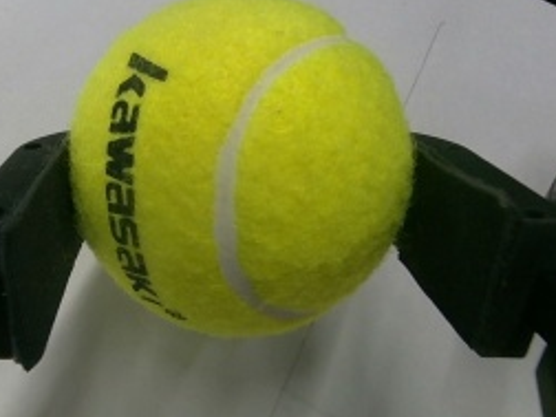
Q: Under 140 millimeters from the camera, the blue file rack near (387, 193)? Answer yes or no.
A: No blue file rack in view
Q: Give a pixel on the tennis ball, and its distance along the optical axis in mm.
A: (243, 162), 64 millimeters
